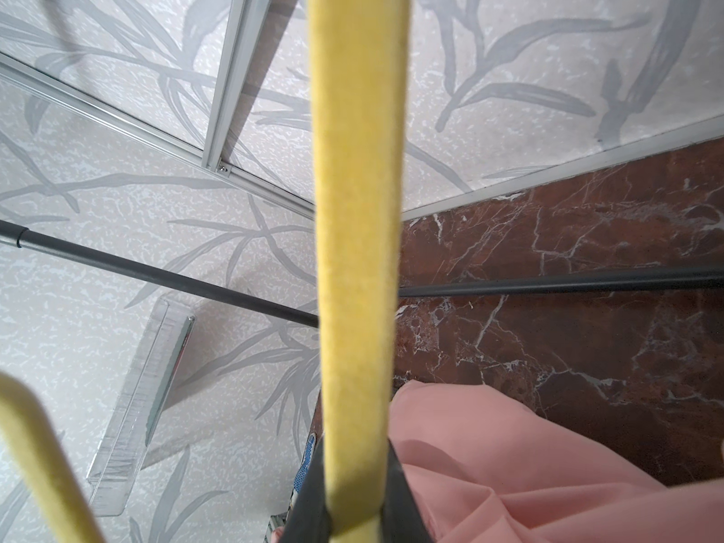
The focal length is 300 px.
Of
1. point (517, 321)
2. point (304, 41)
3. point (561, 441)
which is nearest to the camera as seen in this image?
point (561, 441)

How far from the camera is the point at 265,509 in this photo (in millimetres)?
752

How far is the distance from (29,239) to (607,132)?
0.71 m

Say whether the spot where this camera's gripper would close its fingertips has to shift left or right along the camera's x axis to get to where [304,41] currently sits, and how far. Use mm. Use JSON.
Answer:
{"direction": "left", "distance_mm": 63}

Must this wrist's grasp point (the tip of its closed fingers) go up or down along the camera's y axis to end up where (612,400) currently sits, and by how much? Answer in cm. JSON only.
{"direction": "down", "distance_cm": 5.9}

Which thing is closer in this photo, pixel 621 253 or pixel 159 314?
pixel 621 253

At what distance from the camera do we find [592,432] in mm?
292

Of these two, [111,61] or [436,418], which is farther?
[111,61]

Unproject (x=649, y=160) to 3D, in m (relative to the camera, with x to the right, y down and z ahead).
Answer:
(0.289, -0.104, 0.318)

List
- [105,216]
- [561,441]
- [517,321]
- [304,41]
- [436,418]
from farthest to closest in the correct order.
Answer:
[105,216]
[517,321]
[304,41]
[436,418]
[561,441]

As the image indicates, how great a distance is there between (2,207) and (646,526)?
87.8 centimetres

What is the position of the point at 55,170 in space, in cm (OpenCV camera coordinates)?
(-58.6, -18.0, 56.2)

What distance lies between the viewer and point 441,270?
51.6 cm

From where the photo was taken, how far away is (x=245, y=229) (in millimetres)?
738

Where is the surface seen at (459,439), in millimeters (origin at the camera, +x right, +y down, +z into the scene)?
(72, 117, 230)

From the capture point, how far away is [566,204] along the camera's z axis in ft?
1.23

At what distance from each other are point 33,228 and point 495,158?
81.3cm

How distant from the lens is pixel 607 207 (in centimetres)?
33.7

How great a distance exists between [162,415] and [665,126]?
91.9cm

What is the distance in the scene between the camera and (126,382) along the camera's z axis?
613 mm

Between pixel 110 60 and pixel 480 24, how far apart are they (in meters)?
0.54

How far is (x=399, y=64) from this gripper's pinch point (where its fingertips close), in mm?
94

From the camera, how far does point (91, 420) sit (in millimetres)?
585

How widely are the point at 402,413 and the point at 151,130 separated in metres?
0.70

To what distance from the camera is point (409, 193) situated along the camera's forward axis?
0.61m

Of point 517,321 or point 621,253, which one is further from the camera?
point 517,321

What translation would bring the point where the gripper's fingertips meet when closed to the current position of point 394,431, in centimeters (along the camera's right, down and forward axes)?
(3.2, 8.6, 18.5)
